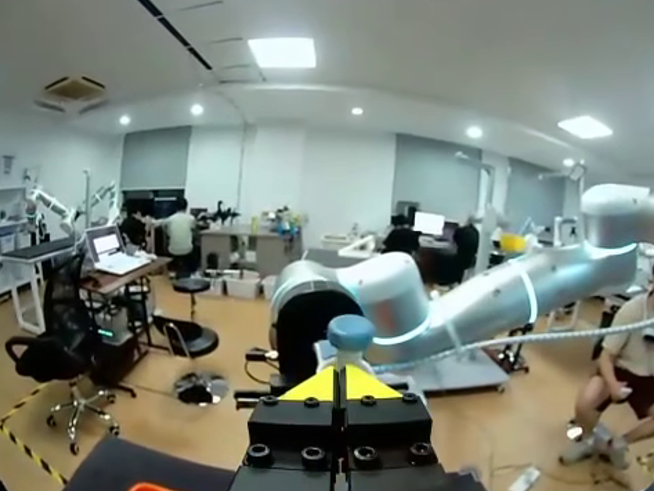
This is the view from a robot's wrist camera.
Which is more close to camera, pixel column 242, row 386 or pixel column 416, row 94? Use a full sentence.
Answer: Of pixel column 242, row 386 and pixel column 416, row 94, nearest the camera position is pixel column 242, row 386.
what depth is pixel column 257, row 219 at
Use metres. Tell me briefly.
Answer: The depth at pixel column 257, row 219 is 3.89 m.
Does pixel column 230, row 69 appear closer to the camera than pixel column 503, row 273 in this picture?
Answer: no
Less than 9.7 m between the lens and pixel column 259, row 184?
Answer: yes
Can you tell how far pixel column 353, row 76 is from the camera, in metres? Use a full sentence.
Answer: In this image, the depth of pixel column 353, row 76 is roughly 2.93 m.
